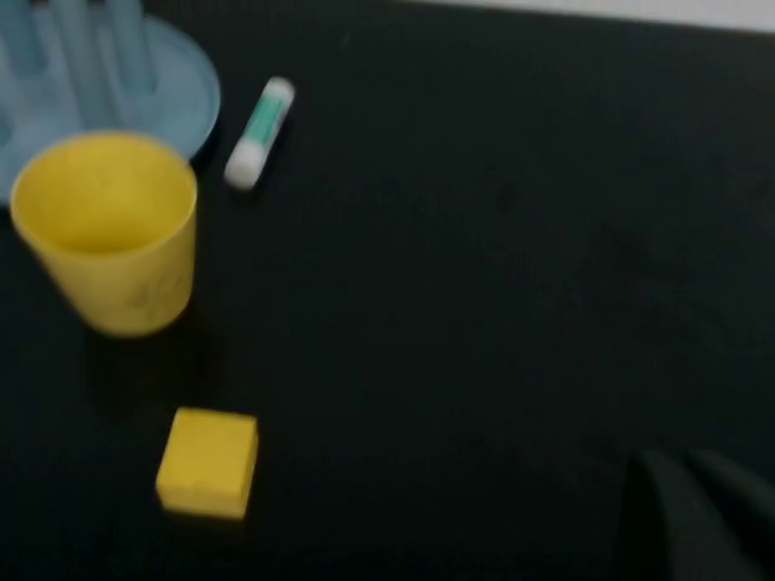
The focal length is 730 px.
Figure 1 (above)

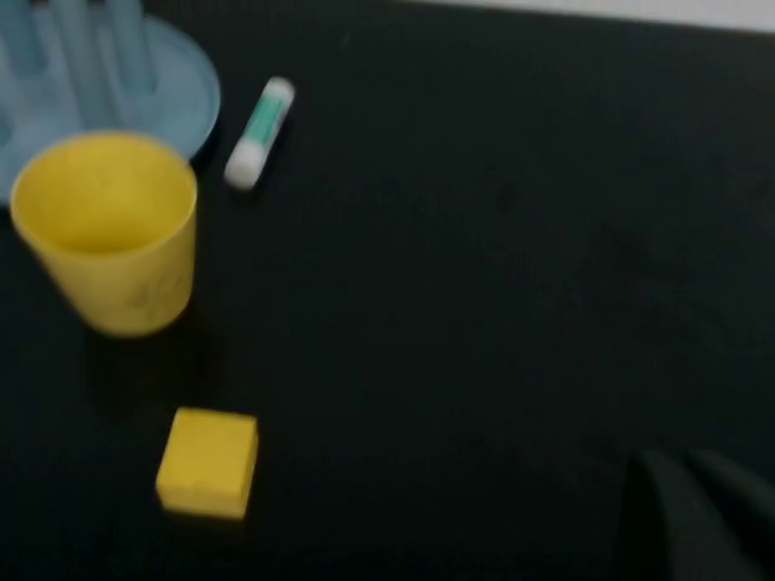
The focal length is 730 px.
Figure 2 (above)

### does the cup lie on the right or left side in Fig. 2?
Left

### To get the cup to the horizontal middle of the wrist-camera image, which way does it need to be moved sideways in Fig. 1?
Right

